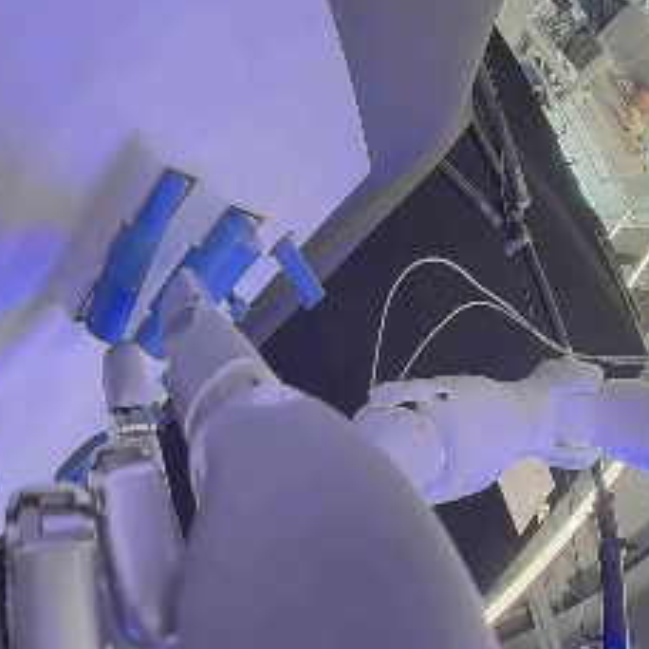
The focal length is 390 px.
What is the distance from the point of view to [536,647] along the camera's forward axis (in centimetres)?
237.0

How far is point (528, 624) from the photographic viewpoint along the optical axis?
2.62 m

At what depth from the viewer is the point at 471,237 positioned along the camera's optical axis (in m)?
0.75

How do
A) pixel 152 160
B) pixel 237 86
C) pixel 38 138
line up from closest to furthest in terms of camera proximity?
1. pixel 38 138
2. pixel 152 160
3. pixel 237 86

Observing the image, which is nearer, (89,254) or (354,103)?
(89,254)

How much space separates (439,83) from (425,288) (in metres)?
0.48

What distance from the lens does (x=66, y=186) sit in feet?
0.28

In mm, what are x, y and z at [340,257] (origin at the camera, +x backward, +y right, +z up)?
(-677, 28, 92)

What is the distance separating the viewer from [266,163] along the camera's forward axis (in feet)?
0.57

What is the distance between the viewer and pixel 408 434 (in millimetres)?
359

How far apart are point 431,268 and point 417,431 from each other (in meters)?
0.44

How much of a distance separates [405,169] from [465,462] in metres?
0.29

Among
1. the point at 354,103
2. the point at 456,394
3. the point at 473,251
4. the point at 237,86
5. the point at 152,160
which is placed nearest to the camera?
the point at 152,160

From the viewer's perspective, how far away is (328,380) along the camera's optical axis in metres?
0.75

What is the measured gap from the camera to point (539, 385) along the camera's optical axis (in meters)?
0.47

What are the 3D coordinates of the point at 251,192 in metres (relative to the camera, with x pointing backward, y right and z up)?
(-0.186, -0.033, 0.053)

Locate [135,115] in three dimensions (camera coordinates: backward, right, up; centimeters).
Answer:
(-9.1, -4.6, 4.7)

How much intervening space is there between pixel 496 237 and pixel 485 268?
5.5 centimetres

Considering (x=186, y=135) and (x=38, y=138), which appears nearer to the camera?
(x=38, y=138)

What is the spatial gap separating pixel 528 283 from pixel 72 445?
2.559ft

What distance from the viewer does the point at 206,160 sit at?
0.14m

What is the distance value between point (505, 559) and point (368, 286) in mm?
924

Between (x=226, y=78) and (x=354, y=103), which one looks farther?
(x=354, y=103)
